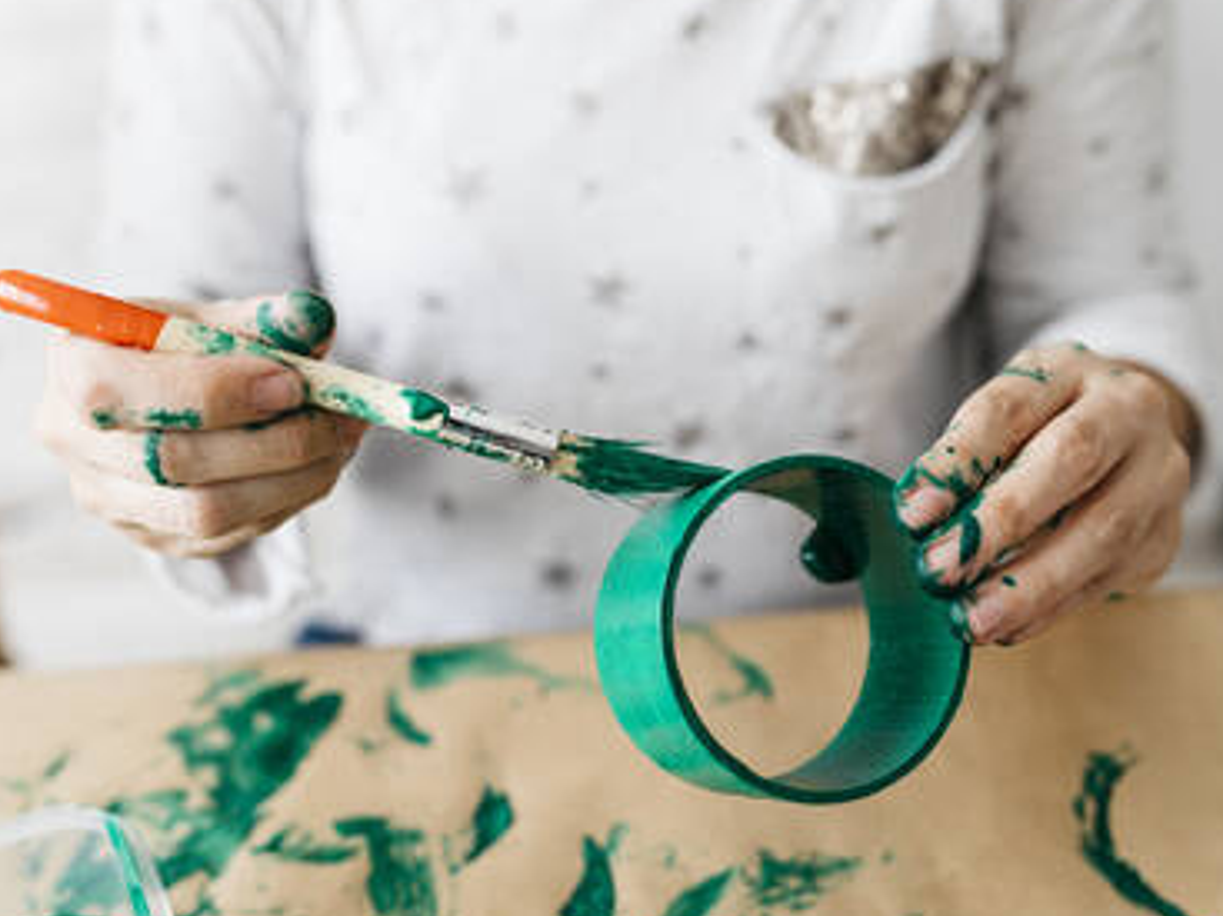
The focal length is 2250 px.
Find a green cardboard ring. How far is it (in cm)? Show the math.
Position in the image: (888, 604)
Opposite edges: (598, 607), (968, 664)
Span in pixels = √((968 − 598)² + (664 − 607)²) = 374 px
Physical span ≈ 10.8 cm
Distance from the camera = focal length × physical span ÷ span in pixels = 2250 × 10.8 ÷ 374 = 65.0 cm
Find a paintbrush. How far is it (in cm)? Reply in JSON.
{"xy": [364, 391], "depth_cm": 61.7}
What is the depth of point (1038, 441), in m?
0.660
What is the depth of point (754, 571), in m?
0.857
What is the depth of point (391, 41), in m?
0.787
